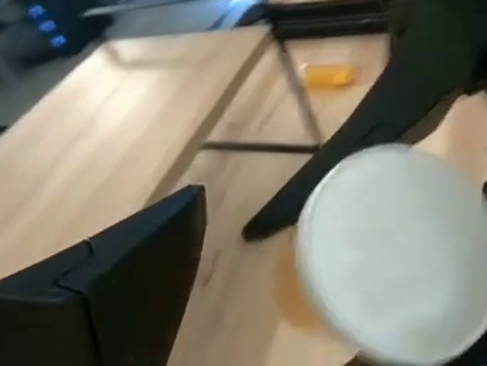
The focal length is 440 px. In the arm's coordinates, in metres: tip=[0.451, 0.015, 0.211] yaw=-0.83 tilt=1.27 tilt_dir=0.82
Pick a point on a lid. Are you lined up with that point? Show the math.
Lid: pixel (404, 251)
Going straight down, the gripper lands at: (386, 336)
Gap right in the image ≈ 0.012 m
Gap up in the image ≈ -0.019 m, ignoring height (the point only appears above the landing spot because of the viewpoint)
Image right, in the arm's axes = (cos(yaw), sin(yaw)) = (cos(-0.83), sin(-0.83)) = (0.675, -0.738)
Image up, in the arm's axes = (-sin(yaw), cos(yaw)) = (0.738, 0.675)
Move = gap right · image right + gap up · image up = 0.012 · (0.675, -0.738) + (-0.019) · (0.738, 0.675) = (-0.006, -0.022) m
New position = tip + move = (0.451, 0.015) + (-0.006, -0.022) = (0.445, -0.007) m
Distance to move = √((-0.006)² + (-0.022)²) = 0.023 m
Lined up (within 0.02 m)? 0.023 ≥ 0.02, so no
